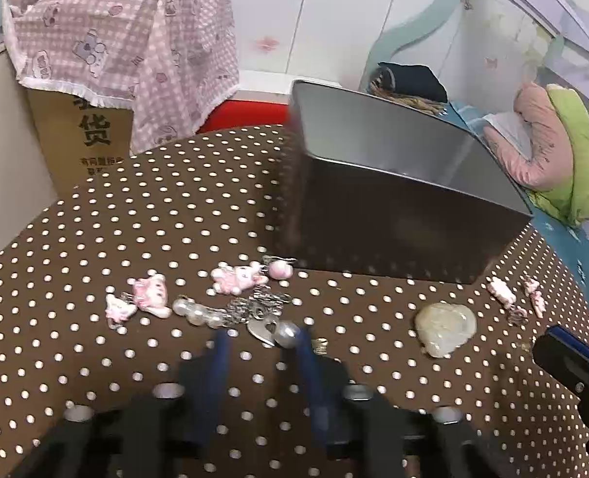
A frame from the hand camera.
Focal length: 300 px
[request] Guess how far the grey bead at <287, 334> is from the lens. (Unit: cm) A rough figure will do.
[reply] 13 cm.
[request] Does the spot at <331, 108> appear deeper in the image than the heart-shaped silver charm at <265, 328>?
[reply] Yes.
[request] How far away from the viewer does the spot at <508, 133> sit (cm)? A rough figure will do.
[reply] 113 cm.
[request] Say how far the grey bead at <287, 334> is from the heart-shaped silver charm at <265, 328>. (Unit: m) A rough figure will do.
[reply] 0.01 m.
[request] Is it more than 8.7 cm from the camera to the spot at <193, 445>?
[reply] No.
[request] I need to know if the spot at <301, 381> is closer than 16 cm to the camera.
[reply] Yes.
